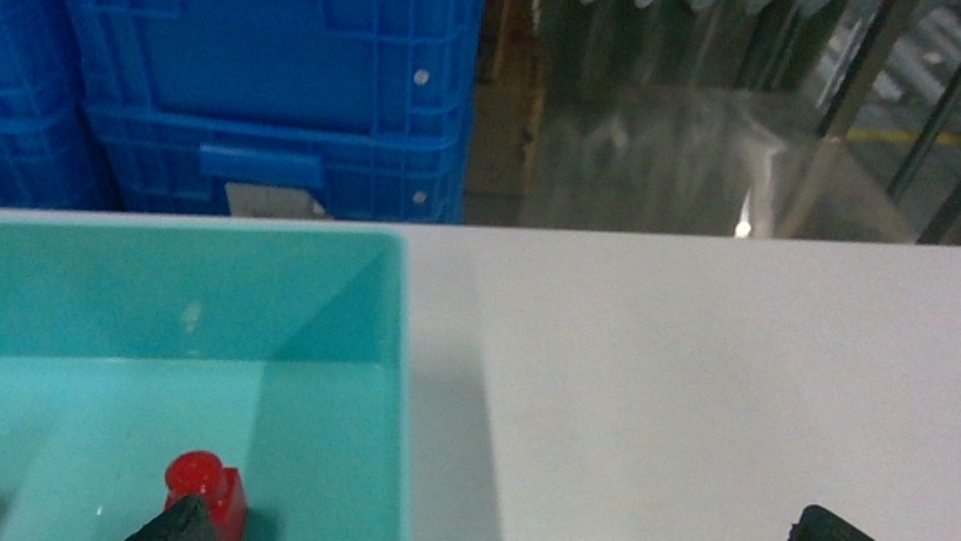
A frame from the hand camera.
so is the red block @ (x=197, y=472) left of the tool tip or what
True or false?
True.

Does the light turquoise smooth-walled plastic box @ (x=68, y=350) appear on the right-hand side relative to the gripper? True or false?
False.

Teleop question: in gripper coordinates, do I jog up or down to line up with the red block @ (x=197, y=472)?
down

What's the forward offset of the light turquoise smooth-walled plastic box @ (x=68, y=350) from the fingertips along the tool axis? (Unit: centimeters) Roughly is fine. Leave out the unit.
30

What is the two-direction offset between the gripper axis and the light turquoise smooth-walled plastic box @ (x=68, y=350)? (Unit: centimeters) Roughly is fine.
left 24 and down 14

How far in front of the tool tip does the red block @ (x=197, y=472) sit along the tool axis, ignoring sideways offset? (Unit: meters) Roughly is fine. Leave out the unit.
0.17

